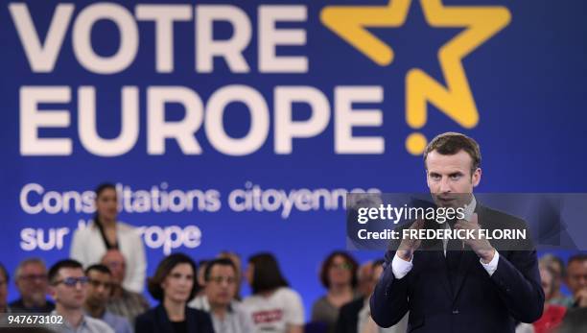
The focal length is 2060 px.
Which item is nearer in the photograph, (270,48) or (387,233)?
(387,233)

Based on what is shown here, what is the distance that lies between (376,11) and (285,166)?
4.62 ft

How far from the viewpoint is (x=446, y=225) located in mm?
5261

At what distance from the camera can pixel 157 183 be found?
52.3 feet

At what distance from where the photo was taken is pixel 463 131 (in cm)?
1605

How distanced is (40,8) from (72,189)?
56.0 inches

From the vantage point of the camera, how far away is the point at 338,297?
13.8 metres

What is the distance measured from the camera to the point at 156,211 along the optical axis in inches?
623

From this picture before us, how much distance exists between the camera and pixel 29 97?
15.8 metres

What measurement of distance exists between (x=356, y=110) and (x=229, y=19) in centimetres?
121

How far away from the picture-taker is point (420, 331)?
5.60m

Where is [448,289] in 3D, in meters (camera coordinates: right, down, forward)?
(0.42, 0.33, 5.56)

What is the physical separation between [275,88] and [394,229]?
10.7 metres

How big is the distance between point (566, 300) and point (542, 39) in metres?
4.00

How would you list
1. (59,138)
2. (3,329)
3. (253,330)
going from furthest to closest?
(59,138) → (253,330) → (3,329)

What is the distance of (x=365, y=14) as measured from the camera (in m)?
16.1

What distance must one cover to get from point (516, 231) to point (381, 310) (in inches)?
17.0

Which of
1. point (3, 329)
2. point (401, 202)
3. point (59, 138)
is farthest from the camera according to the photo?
point (59, 138)

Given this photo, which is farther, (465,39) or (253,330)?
(465,39)

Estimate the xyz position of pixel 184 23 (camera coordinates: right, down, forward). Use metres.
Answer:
(-0.85, -1.11, 16.01)

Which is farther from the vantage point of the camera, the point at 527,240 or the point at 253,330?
the point at 253,330

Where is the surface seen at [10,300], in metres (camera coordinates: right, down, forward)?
(-2.14, 1.01, 15.54)

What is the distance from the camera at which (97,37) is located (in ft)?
52.4
